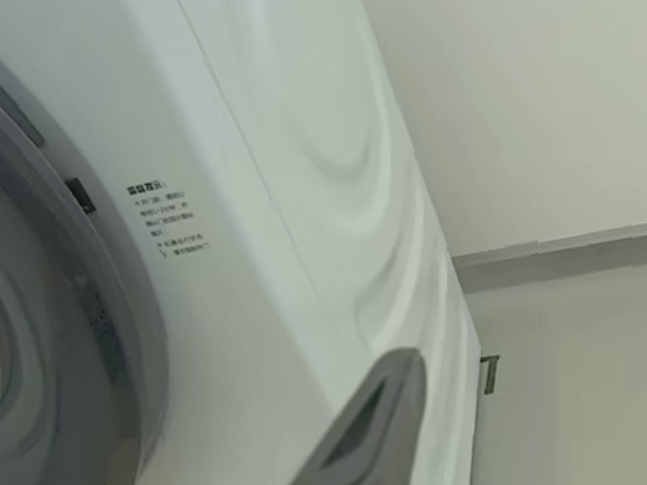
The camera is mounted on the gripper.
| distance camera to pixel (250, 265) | 43.4 centimeters |
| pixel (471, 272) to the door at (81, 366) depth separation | 72.4 centimeters |
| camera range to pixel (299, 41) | 56.9 centimeters |
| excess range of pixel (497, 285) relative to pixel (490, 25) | 21.6 centimeters |
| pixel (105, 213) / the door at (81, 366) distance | 8.5 centimeters |
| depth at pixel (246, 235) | 43.0 centimeters |
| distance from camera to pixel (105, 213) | 44.4 centimeters |
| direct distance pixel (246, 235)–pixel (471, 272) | 79.0 centimeters |
